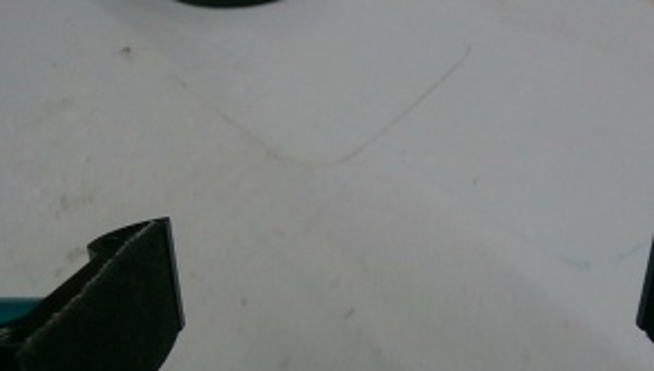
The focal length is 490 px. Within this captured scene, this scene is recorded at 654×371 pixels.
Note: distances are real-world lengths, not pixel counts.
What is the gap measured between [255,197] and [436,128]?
9.9 centimetres

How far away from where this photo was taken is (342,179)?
0.774ft

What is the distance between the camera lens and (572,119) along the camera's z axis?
248 mm

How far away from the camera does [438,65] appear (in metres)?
0.281

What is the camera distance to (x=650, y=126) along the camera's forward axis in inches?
9.50

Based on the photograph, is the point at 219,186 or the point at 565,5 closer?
the point at 219,186

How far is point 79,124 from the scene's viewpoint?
0.274 m

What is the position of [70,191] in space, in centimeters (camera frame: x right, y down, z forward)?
(-12.5, 0.3, 24.5)

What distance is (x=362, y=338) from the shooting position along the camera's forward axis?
0.187m

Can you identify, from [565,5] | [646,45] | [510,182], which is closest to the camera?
[510,182]

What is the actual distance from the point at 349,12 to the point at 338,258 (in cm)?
18.0

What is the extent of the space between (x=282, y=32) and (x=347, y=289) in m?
0.181

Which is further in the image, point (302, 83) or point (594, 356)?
point (302, 83)

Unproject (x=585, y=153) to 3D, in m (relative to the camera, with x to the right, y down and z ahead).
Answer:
(0.129, -0.016, 0.234)

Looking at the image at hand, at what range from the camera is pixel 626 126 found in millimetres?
243

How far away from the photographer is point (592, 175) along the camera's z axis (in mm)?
225

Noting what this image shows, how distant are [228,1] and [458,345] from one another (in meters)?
0.257

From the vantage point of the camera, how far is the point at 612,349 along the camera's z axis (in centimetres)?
17.6

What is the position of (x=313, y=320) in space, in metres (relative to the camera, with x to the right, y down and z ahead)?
(-0.005, 0.055, 0.194)

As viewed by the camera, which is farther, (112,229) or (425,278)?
(112,229)

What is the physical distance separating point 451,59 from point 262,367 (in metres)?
0.200

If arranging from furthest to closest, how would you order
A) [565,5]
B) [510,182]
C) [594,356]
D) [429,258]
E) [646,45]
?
[565,5] → [646,45] → [510,182] → [429,258] → [594,356]

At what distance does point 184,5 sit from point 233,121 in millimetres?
120
